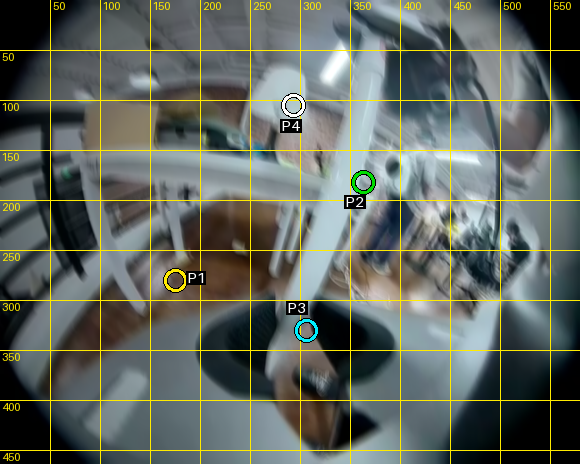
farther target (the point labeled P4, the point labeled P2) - the point labeled P2
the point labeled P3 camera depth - 67.4 centimeters
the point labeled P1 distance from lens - 69.5 centimeters
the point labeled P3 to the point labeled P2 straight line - 364.2 centimeters
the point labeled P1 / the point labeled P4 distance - 112.1 centimeters
